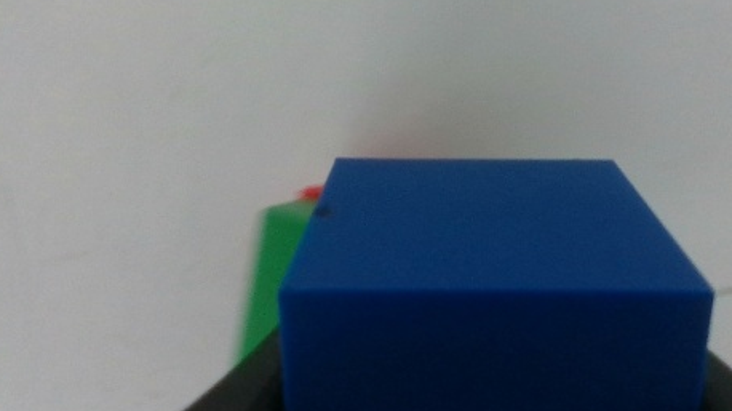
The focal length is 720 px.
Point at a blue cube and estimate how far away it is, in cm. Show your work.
Location: (496, 312)
Opposite edges: (280, 313), (710, 313)
Size in the image = 710 − 280 = 430 px
Actual size ≈ 5.2 cm
Depth = focal length × actual size ÷ size in the image = 720 × 5.2 ÷ 430 = 8.7 cm
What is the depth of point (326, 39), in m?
0.29
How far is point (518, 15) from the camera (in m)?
0.28
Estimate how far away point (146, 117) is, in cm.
29.1
